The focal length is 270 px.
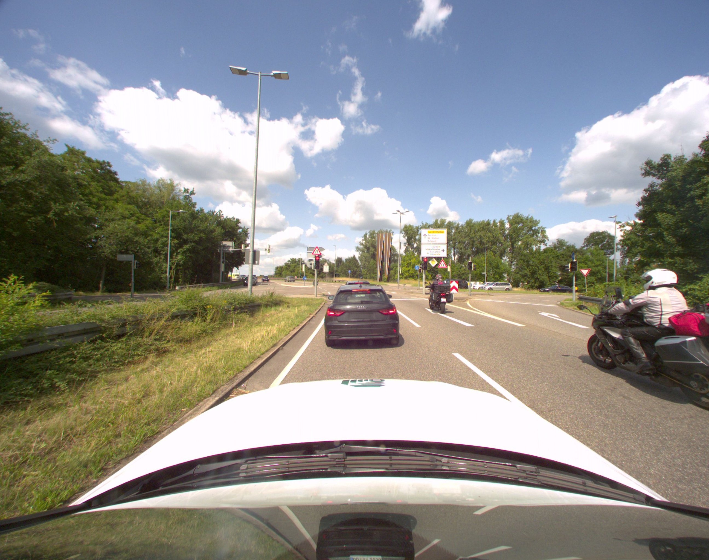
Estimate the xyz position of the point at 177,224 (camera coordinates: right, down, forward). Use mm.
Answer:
(-20121, -5938, 29378)

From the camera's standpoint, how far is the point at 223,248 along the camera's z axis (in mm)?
38348

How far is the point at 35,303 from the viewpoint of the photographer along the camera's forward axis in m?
3.25

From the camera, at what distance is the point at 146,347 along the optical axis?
14.7ft

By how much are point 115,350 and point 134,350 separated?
233 millimetres

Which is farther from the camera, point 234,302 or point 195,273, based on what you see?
point 195,273

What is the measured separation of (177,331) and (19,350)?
231 cm

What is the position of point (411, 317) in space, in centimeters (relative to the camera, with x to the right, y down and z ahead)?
(203, 149, 1038)

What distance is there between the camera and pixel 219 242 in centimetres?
3833

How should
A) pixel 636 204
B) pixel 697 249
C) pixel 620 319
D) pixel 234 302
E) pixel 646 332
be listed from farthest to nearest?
pixel 636 204 → pixel 697 249 → pixel 234 302 → pixel 620 319 → pixel 646 332

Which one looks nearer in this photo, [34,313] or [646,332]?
[34,313]

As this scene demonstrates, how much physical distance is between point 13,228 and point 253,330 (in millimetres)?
18320

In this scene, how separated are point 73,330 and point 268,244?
36.9 metres

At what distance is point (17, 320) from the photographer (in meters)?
3.14

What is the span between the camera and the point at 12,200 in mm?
14340

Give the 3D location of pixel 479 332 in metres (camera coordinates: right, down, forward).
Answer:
(3.36, 1.49, 7.40)

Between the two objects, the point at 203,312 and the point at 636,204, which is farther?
the point at 636,204

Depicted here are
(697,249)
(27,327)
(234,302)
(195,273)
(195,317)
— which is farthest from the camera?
(195,273)

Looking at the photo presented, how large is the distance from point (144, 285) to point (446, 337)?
1209 inches

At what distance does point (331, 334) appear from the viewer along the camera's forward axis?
5761mm

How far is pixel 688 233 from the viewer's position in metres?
16.8

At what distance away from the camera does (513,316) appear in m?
10.6

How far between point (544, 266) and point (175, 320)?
88.4 metres
